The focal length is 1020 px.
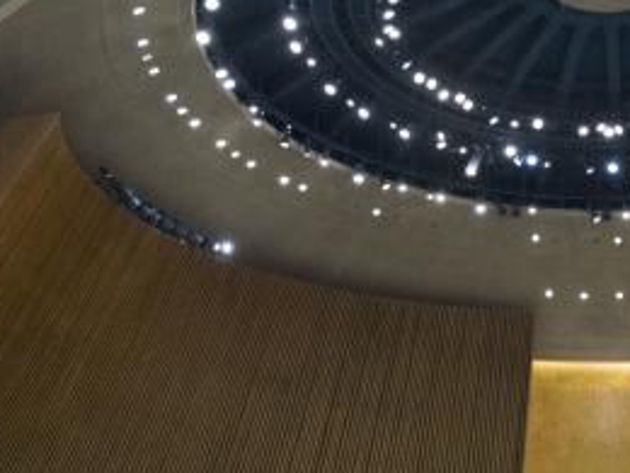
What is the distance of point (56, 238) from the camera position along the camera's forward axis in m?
18.6

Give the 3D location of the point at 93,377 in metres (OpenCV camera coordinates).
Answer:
(-3.85, 2.60, 19.88)

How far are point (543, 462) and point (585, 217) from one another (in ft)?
30.0

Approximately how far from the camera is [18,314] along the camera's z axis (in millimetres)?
18195

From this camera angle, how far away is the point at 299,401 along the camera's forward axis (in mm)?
22742

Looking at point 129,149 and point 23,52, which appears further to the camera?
point 129,149

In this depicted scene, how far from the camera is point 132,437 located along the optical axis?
2067 cm

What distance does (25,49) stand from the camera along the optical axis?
1674cm

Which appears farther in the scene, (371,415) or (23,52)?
(371,415)

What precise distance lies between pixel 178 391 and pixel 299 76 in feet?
22.0

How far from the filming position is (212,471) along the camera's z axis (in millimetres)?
21767

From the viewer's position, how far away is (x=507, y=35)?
1872cm

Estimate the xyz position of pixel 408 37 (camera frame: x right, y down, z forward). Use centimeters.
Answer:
(177, -360, 1901)

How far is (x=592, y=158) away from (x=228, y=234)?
7.97m

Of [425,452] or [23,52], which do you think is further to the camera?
[425,452]

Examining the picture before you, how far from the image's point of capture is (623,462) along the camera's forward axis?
1061 inches

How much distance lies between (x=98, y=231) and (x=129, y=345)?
7.83ft

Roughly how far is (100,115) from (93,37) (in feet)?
7.77

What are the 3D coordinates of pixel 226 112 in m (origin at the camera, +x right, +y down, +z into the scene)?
(-1.40, -2.12, 18.91)

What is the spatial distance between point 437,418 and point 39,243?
9764mm

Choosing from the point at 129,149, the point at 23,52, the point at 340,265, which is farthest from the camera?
the point at 340,265

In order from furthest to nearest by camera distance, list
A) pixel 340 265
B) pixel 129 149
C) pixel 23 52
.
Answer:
pixel 340 265, pixel 129 149, pixel 23 52

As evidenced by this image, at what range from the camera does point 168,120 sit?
62.7 ft
